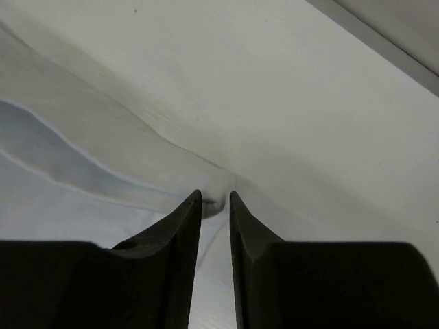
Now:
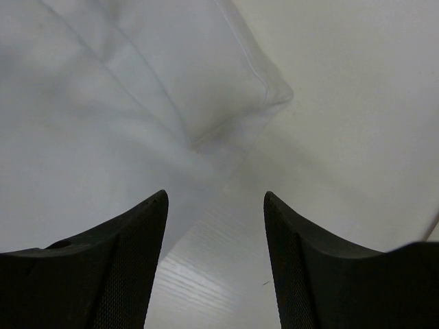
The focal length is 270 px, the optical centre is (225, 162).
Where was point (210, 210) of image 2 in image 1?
hidden
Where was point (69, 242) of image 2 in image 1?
on the gripper
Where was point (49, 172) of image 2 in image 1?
hidden
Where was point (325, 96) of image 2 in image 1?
[277, 200]
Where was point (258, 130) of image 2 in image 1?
[213, 237]
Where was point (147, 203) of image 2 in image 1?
on the gripper
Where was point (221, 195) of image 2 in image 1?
hidden
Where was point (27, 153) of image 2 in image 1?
hidden
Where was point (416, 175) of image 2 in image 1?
hidden
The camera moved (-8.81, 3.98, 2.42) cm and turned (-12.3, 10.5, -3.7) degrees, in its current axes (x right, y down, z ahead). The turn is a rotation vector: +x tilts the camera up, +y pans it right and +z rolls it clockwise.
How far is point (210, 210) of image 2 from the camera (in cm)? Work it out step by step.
Same point in image 1: hidden, so can't triangulate
Depth ≈ 23.0 cm
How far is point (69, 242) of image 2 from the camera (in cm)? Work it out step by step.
Same point in image 1: it moves with the camera, so can't triangulate
Depth ≈ 7.8 cm
